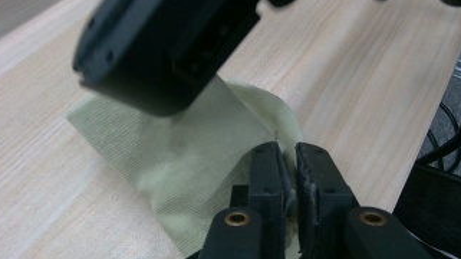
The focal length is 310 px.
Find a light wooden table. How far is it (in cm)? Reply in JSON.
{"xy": [22, 190], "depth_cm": 12.7}
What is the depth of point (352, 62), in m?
0.17
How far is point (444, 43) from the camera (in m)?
0.18
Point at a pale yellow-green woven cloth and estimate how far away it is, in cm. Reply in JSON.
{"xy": [175, 153], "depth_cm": 10.2}
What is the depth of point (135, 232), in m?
0.12
